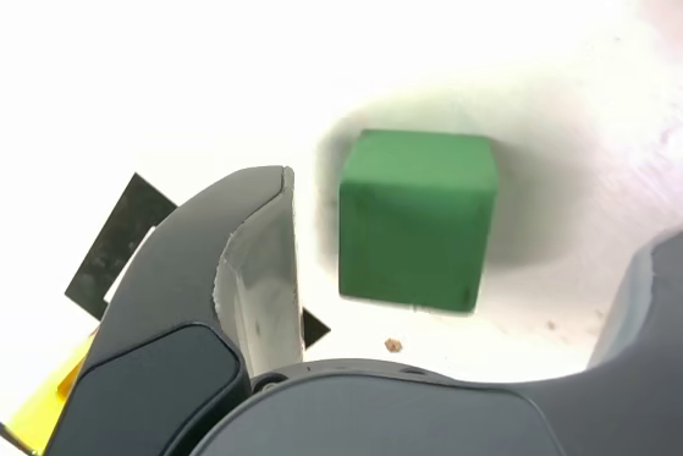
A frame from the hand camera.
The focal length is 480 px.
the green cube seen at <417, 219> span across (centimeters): 4.0
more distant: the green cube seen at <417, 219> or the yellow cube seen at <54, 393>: yellow cube
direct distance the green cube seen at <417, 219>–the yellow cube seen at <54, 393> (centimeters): 12.2
